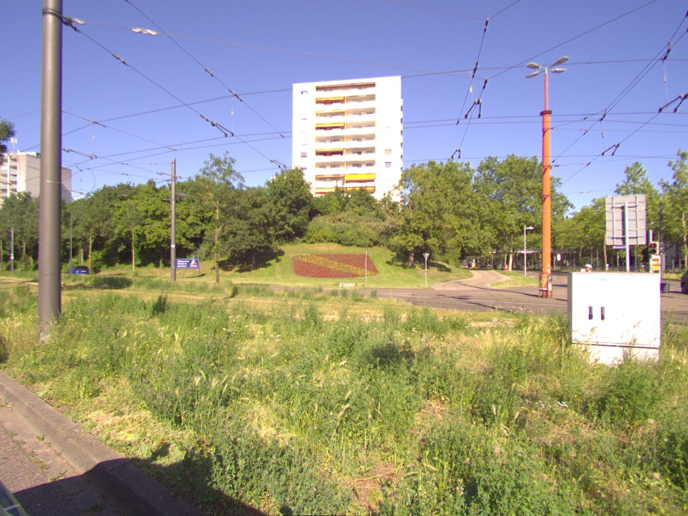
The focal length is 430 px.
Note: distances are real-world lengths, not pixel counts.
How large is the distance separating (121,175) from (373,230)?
34458 millimetres

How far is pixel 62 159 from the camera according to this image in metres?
6.97

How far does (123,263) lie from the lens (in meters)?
63.8

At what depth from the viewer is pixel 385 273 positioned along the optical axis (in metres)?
45.8

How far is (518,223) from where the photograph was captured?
232 feet

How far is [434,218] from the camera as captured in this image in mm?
46984

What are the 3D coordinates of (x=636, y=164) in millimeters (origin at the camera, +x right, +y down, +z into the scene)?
(36744, -11381, 56454)

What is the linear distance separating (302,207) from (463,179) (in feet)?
116

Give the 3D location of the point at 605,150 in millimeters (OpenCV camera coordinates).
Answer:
(8888, -3567, 15243)

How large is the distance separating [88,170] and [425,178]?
113ft

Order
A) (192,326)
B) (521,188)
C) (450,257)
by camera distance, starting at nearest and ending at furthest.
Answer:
1. (192,326)
2. (450,257)
3. (521,188)

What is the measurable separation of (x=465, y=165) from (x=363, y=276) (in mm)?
41420

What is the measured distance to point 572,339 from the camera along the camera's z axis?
706cm

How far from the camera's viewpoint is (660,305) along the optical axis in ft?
21.5

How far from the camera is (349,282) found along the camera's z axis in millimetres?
40747

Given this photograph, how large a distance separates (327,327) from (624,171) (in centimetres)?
6055

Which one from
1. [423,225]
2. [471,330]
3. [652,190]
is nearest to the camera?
[471,330]

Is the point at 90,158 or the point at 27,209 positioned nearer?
the point at 90,158

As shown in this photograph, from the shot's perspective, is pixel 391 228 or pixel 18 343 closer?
pixel 18 343

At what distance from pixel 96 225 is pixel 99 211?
3.86 ft

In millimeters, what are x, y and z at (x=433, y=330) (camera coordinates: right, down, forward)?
(1783, 1422, 8785)

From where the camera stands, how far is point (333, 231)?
179 feet

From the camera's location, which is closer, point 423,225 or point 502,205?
point 423,225
